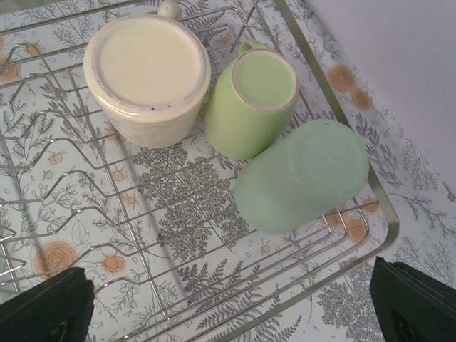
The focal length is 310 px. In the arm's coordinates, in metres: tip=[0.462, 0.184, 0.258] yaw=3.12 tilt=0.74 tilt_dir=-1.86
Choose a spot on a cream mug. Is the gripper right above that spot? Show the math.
Cream mug: at (147, 71)
Spot straight below the gripper: (188, 265)
Error right in the image ≈ -0.046 m
Error up in the image ≈ 0.153 m
Image right, in the arm's axes = (cos(yaw), sin(yaw)) = (cos(3.12), sin(3.12)) = (-1.000, 0.022)
Image up, in the arm's axes = (-sin(yaw), cos(yaw)) = (-0.022, -1.000)
Move = error right × image right + error up × image up = -0.046 × (-1.000, 0.022) + 0.153 × (-0.022, -1.000) = (0.043, -0.154) m
New position = tip + move = (0.462, 0.184) + (0.043, -0.154) = (0.505, 0.030) m
Length of the move = √(0.043² + (-0.154)²) = 0.160 m
Lined up (within 0.02 m)? 0.160 ≥ 0.02, so no
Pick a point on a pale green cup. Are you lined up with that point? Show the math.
Pale green cup: at (254, 94)
Spot straight below the gripper: (188, 265)
Error right in the image ≈ 0.038 m
Error up in the image ≈ 0.132 m
Image right, in the arm's axes = (cos(yaw), sin(yaw)) = (cos(3.12), sin(3.12)) = (-1.000, 0.022)
Image up, in the arm's axes = (-sin(yaw), cos(yaw)) = (-0.022, -1.000)
Move = error right × image right + error up × image up = 0.038 × (-1.000, 0.022) + 0.132 × (-0.022, -1.000) = (-0.041, -0.131) m
New position = tip + move = (0.462, 0.184) + (-0.041, -0.131) = (0.421, 0.053) m
Length of the move = √((-0.041)² + (-0.131)²) = 0.137 m
Lined up (within 0.02 m)? 0.137 ≥ 0.02, so no
